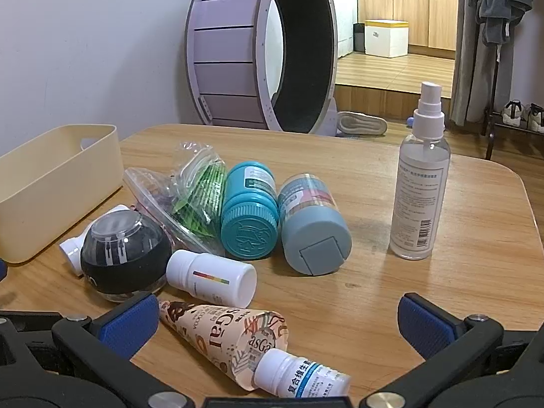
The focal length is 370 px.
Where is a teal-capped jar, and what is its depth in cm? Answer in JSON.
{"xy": [249, 215], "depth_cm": 27.6}
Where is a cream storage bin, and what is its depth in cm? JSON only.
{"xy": [385, 36], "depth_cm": 282.6}
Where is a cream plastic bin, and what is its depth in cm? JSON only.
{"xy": [36, 191], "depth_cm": 29.4}
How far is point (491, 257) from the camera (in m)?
0.277
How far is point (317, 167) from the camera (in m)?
0.432
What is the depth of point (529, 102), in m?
1.576
